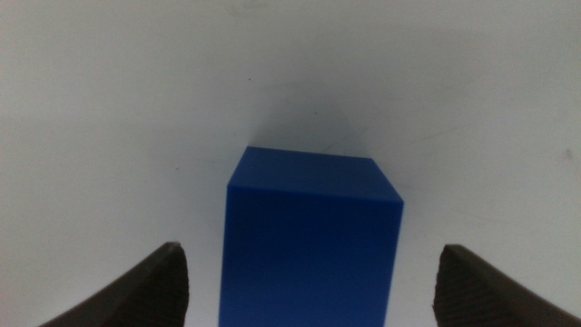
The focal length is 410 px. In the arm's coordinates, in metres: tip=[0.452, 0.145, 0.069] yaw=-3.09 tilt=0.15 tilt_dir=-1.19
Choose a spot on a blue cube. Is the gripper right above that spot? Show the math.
Blue cube: at (315, 203)
Spot straight below the gripper: (313, 271)
Gap right in the picture: about 0.000 m
Gap up in the picture: about 0.021 m
Picture right, in the arm's axes = (cos(yaw), sin(yaw)) = (cos(-3.09), sin(-3.09)) = (-0.999, -0.052)
Picture up, in the arm's axes = (-sin(yaw), cos(yaw)) = (0.052, -0.999)
Move = gap right * picture right + gap up * picture up = 0.000 * (-0.999, -0.052) + 0.021 * (0.052, -0.999) = (0.001, -0.021) m
Goal = tip + move = (0.452, 0.145) + (0.001, -0.021) = (0.453, 0.124) m
Distance to move = sqrt(0.001^2 + (-0.021)^2) = 0.021 m
Lined up (within 0.02 m)? 0.021 >= 0.02, so no
